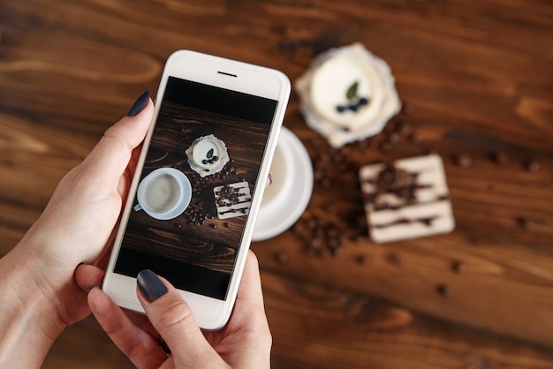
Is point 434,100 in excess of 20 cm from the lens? Yes
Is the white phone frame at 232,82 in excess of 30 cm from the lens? Yes
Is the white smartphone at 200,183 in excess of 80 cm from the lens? No
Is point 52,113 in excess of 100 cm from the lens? No
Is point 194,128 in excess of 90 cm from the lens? No
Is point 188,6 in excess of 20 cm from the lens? Yes
